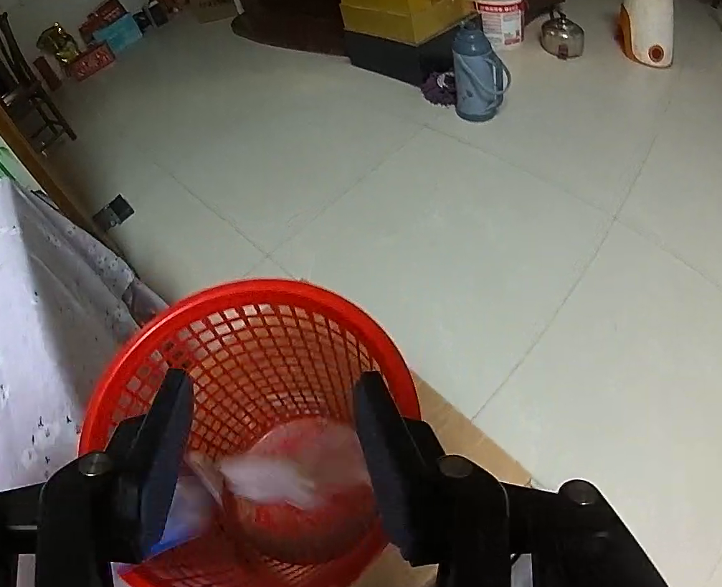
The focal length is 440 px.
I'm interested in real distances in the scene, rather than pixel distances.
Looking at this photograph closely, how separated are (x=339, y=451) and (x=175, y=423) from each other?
0.30m

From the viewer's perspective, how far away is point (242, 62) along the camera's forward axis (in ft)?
7.56

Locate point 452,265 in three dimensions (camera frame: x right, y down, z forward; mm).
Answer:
(264, -75, 1240)

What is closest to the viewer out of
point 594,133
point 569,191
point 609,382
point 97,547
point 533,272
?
point 97,547

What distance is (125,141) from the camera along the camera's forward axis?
206.2 centimetres

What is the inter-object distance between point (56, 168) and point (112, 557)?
9.167 feet

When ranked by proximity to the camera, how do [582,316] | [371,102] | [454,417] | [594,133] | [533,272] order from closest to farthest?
1. [454,417]
2. [582,316]
3. [533,272]
4. [594,133]
5. [371,102]

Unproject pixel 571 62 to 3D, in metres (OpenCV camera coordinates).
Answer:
(1.063, -1.045, 1.721)

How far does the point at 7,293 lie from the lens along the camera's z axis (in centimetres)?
37.1

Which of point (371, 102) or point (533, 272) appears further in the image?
point (371, 102)

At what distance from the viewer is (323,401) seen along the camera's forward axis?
37.2 centimetres

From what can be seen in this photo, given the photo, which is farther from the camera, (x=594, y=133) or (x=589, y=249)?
(x=594, y=133)

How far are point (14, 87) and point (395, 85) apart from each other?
111.91 inches

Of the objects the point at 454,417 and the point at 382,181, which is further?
the point at 382,181

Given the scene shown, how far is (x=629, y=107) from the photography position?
149.0 cm

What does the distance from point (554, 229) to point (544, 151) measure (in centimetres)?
36.6

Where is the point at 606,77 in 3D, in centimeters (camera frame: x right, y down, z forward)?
(119.2, -94.0, 162.8)

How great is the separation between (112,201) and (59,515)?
6.685ft

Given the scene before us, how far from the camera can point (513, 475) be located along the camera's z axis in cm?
35.0

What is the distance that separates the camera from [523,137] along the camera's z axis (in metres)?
1.48

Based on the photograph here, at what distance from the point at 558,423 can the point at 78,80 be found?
14.098 feet

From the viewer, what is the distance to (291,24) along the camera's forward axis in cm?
229.3

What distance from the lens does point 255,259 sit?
138.0cm
